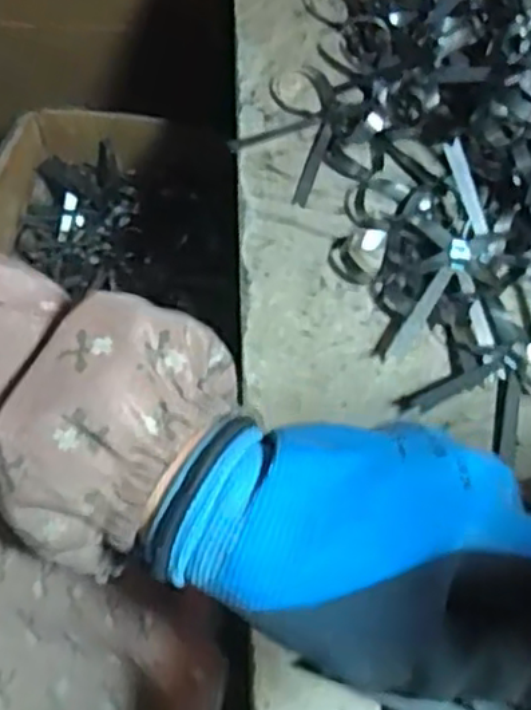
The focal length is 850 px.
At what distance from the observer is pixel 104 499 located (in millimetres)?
264

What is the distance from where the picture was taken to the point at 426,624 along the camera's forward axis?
24.9cm

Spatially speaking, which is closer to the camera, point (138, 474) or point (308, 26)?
point (138, 474)

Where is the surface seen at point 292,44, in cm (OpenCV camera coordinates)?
(2.2, -24.5, 65.7)

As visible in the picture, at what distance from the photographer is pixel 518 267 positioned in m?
0.528

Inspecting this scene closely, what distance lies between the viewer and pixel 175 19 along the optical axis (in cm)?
117.3

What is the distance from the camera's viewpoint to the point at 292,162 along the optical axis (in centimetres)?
59.7

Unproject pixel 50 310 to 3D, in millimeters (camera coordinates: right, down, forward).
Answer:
(-74, -16, 301)

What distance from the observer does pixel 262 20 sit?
66.1 cm

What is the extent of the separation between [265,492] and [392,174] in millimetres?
377

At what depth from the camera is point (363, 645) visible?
0.253 m

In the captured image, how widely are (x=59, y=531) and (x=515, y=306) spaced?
0.368m

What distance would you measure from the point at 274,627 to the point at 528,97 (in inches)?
14.95

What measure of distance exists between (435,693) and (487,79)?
17.81 inches

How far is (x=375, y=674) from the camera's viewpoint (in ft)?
0.837

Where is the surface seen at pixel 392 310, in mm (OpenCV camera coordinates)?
(84, -30, 548)

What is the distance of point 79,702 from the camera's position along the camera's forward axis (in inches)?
13.45

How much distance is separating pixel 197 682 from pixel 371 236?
11.51 inches

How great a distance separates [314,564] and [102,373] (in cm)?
8.6
